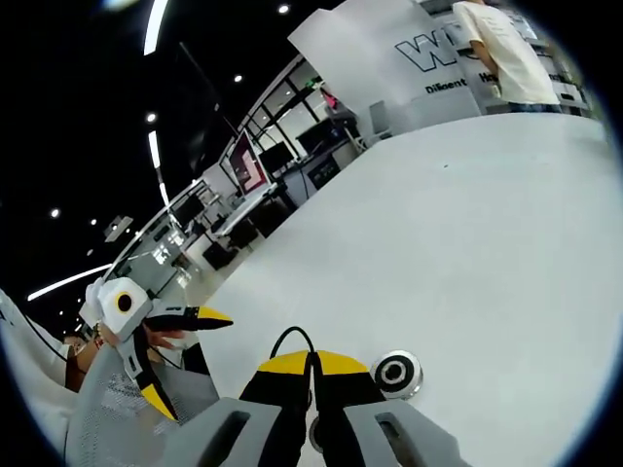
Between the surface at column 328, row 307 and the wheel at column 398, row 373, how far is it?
13.8 centimeters
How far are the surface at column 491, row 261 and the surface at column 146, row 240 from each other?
568.5 centimeters
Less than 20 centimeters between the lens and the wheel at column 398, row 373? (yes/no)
yes
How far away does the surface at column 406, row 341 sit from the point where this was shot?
15.9 centimeters
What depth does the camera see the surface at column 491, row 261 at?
15.7 centimeters
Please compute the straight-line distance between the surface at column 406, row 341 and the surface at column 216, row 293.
51.0 centimeters
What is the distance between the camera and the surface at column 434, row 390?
10.9 centimeters
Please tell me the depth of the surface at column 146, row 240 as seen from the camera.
385.1 centimeters
